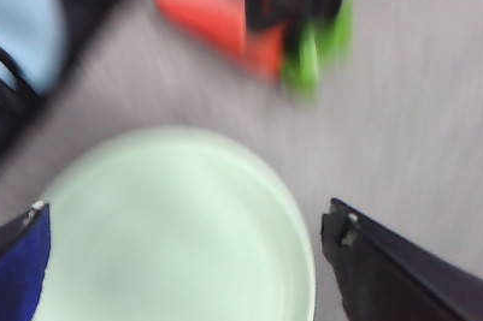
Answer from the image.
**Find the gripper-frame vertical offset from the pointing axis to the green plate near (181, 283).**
16.3 cm down

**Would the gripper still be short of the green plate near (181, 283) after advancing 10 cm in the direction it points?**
Yes

